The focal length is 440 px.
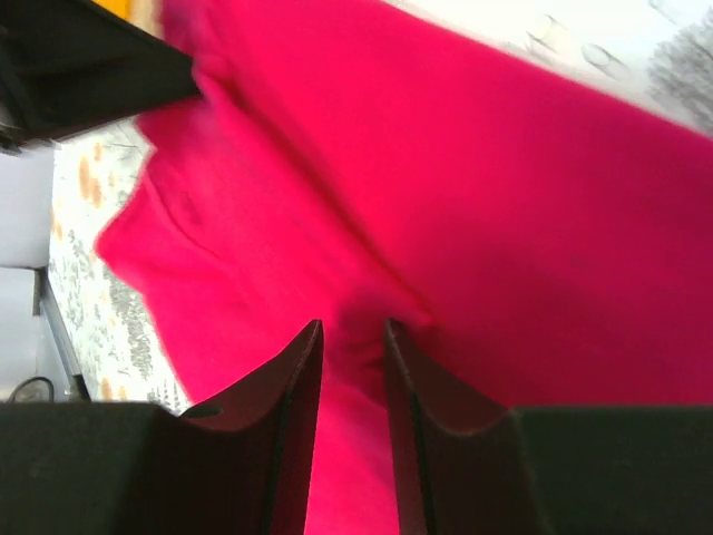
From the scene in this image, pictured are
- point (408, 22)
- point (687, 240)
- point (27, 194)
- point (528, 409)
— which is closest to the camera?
point (528, 409)

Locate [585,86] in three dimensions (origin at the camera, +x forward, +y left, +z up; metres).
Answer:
(0.105, -0.056, 0.045)

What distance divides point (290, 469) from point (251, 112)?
161 millimetres

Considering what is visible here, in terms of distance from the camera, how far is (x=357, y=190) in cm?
15.6

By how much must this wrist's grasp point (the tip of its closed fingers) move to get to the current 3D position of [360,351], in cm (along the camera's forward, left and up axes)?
(0.9, -0.3, -0.9)

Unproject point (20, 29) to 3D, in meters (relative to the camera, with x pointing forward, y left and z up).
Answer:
(0.172, 0.133, 0.096)

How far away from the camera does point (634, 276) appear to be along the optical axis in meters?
0.099

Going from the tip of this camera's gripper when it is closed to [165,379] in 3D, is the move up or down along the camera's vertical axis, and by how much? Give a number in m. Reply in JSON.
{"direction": "down", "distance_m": 0.061}

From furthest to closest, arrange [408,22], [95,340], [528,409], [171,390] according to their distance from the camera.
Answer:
[95,340] → [171,390] → [408,22] → [528,409]

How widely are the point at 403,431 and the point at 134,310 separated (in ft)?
1.106

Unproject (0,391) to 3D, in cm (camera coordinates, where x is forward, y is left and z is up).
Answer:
(71.4, 58.8, -19.7)

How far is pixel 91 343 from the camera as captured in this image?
472mm

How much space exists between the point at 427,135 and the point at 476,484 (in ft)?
0.363

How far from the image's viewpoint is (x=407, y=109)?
0.140 m

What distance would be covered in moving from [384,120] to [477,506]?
126 millimetres

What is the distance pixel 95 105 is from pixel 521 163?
0.582 ft

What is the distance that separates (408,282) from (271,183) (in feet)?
0.251

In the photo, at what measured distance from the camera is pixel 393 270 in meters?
0.148

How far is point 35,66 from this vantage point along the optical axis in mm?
169

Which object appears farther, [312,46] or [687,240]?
[312,46]

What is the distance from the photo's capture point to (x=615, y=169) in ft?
0.330

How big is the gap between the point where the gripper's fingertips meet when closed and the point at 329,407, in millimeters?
39

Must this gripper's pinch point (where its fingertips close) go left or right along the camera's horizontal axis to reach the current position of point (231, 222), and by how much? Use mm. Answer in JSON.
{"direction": "left", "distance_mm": 57}

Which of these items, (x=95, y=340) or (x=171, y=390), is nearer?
(x=171, y=390)

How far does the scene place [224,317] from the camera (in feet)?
0.724

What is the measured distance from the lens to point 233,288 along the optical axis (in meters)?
0.213
